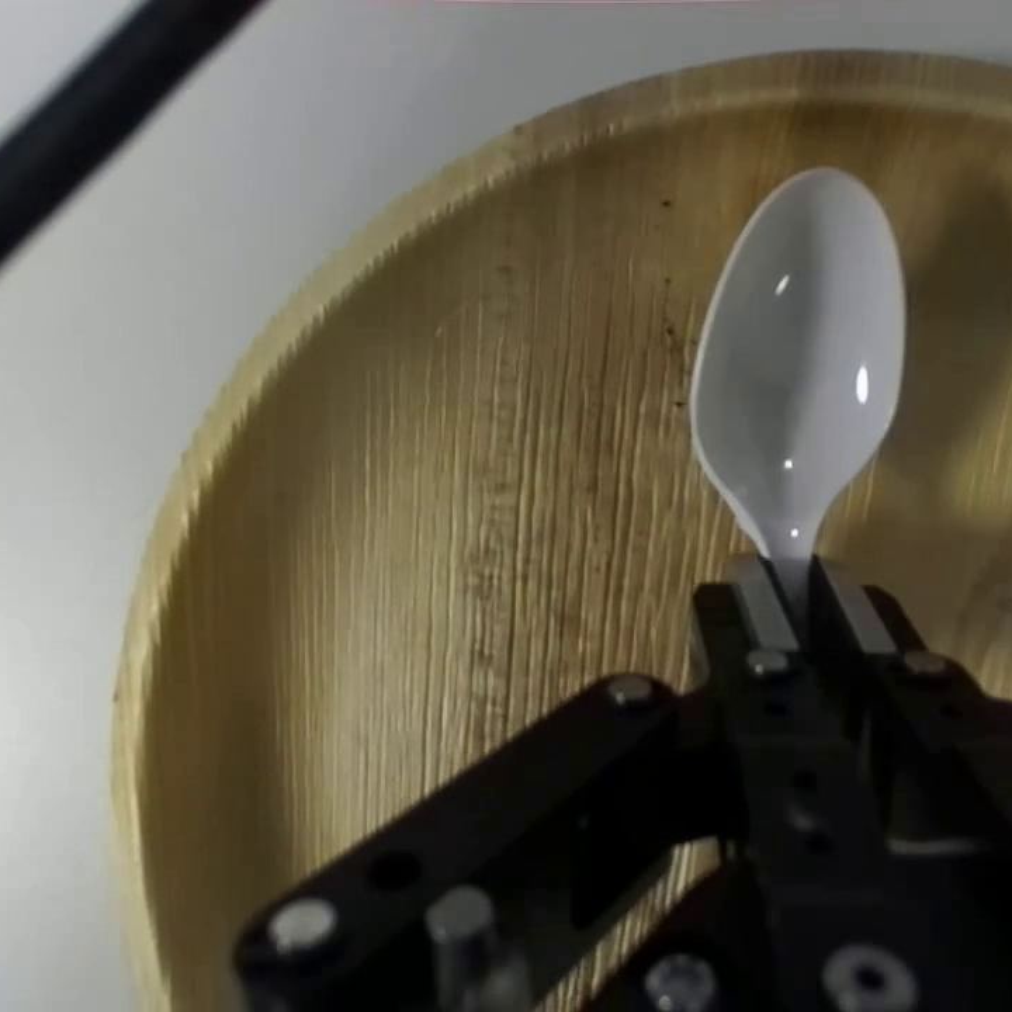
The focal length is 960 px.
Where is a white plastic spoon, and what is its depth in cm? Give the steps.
Pixel: (804, 338)
Edges: (744, 532), (861, 181)
Span in the image = √((861 − 744)² + (532 − 181)²) = 370 px
Actual span ≈ 6.3 cm
Depth = focal length × actual span ÷ span in the image = 960 × 6.3 ÷ 370 = 16.3 cm
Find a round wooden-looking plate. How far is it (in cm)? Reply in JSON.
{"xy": [388, 494], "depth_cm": 19.6}
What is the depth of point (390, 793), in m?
0.197
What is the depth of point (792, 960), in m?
0.071
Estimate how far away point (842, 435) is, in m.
0.167
